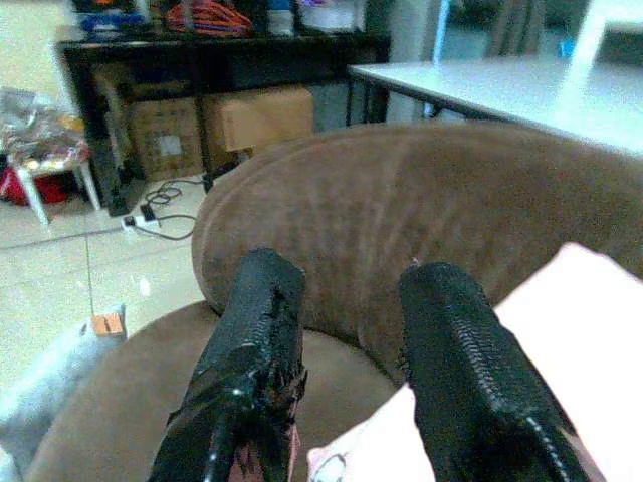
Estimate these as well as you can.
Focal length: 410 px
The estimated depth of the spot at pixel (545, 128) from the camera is 22.4 inches.
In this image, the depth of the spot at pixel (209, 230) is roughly 25.5 inches.
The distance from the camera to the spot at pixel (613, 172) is 17.0 inches.
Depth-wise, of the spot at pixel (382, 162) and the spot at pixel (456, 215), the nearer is the spot at pixel (456, 215).
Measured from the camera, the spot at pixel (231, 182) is 25.9 inches away.
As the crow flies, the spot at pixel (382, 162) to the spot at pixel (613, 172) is 10.9 inches.
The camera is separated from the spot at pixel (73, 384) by 24.9 inches.
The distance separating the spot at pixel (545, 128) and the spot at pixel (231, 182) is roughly 18.4 inches.
